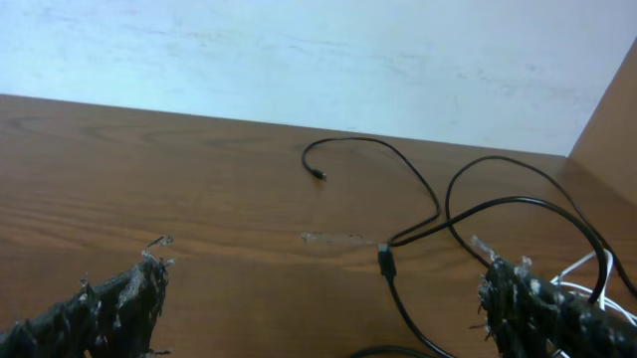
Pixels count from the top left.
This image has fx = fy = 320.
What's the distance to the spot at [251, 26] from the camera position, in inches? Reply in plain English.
The spot at [251, 26] is at a depth of 20.3 inches.

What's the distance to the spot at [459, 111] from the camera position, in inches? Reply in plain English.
The spot at [459, 111] is at a depth of 23.9 inches.

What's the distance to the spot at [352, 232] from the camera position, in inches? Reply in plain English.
The spot at [352, 232] is at a depth of 14.7 inches.

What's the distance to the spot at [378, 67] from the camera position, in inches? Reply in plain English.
The spot at [378, 67] is at a depth of 22.0 inches.

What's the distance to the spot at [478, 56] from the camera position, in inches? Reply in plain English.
The spot at [478, 56] is at a depth of 21.9 inches.

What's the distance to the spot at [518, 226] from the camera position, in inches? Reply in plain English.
The spot at [518, 226] is at a depth of 16.8 inches.

